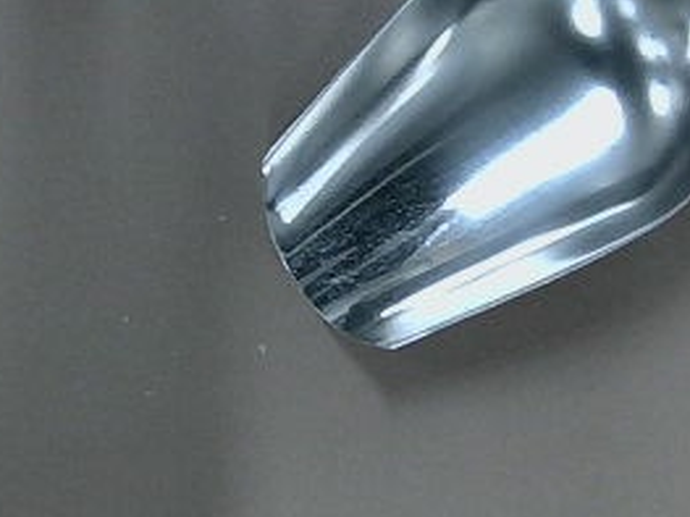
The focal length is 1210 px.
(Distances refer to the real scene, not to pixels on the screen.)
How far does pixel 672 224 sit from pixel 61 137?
0.194 meters

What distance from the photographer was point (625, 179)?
13.79 inches

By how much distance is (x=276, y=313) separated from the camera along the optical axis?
0.380 m

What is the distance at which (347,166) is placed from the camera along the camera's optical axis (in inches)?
14.14

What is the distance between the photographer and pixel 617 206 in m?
0.348

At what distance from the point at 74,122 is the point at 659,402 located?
0.667ft

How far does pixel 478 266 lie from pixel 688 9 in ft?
0.304

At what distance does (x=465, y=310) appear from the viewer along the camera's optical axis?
35.1cm

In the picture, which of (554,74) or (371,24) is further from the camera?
(371,24)

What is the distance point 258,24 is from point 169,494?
0.150 m

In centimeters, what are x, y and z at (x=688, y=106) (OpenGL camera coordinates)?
(9.8, 4.3, -34.6)

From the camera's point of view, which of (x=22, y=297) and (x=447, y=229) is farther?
(x=22, y=297)

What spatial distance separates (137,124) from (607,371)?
16.6 centimetres

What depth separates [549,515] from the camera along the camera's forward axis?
1.203 feet

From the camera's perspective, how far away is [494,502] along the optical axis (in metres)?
0.368

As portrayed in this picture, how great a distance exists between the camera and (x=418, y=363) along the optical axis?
0.375 meters

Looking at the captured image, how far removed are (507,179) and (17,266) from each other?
0.156 m

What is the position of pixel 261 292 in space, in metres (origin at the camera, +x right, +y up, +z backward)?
(-0.026, -0.011, -0.381)

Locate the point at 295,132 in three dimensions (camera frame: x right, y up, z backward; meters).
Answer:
(-0.015, 0.037, -0.365)

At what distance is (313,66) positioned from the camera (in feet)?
1.276

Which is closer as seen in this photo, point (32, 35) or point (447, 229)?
point (447, 229)
